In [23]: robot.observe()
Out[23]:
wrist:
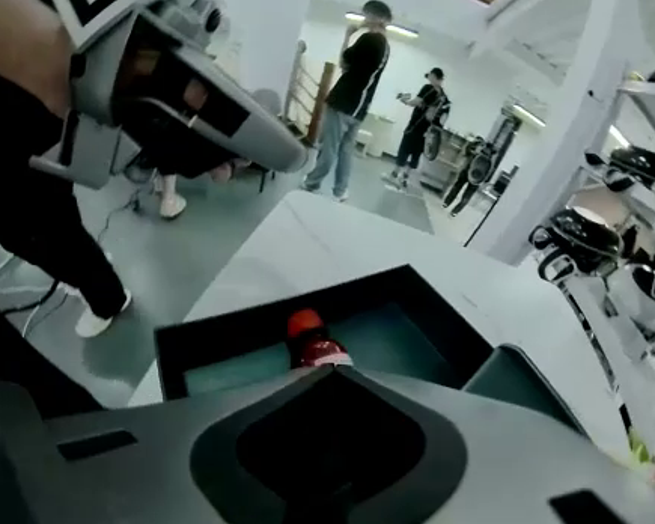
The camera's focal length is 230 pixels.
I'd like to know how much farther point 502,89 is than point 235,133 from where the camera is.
2.793 metres

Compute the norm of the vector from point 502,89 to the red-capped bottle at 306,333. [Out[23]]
5.324 metres

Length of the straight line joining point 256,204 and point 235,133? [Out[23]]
1.821 metres

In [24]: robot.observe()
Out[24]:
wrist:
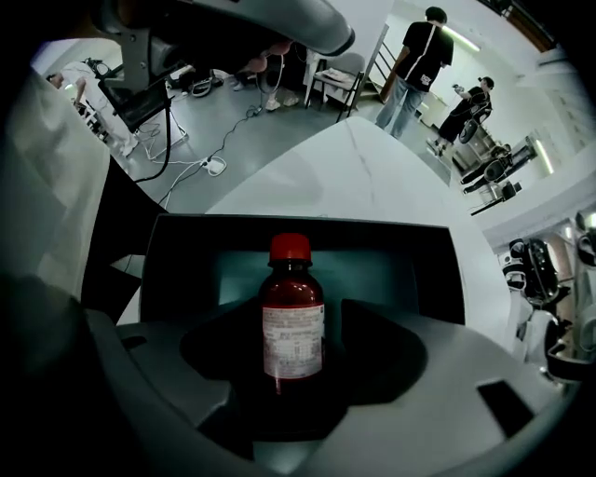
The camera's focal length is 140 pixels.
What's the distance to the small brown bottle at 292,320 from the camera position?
0.071 metres

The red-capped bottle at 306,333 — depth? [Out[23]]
0.171 metres

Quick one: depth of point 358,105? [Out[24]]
1.808 metres

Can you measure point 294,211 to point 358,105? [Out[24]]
2.873 metres

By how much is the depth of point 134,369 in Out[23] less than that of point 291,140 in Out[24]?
0.548 metres

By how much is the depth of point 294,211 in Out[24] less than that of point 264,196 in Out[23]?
1.775 metres

